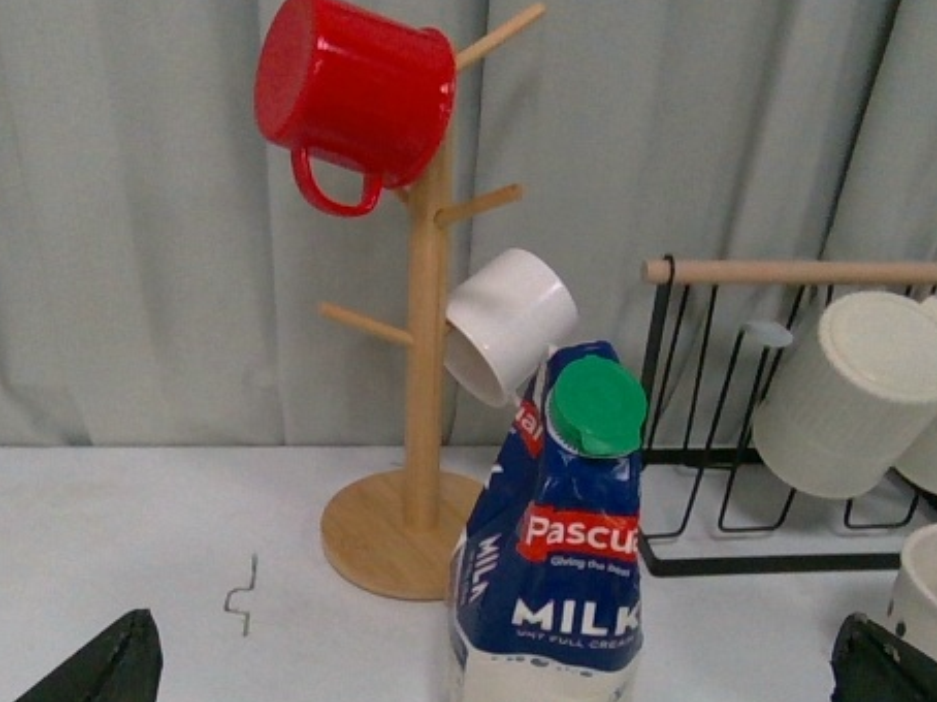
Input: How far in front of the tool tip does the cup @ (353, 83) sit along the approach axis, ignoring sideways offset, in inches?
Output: Around 11.7 inches forward.
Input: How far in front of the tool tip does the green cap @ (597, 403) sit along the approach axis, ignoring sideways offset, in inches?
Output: Around 6.0 inches forward.
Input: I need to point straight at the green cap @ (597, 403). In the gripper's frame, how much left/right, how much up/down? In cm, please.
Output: Go 5.1 centimetres to the right and 4.8 centimetres down.
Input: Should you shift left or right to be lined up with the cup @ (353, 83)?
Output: Looks like left.
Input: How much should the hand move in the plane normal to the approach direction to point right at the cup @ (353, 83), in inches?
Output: The sideways and vertical offset from the gripper's axis to the cup @ (353, 83) is 1.2 inches to the left and 1.1 inches up.
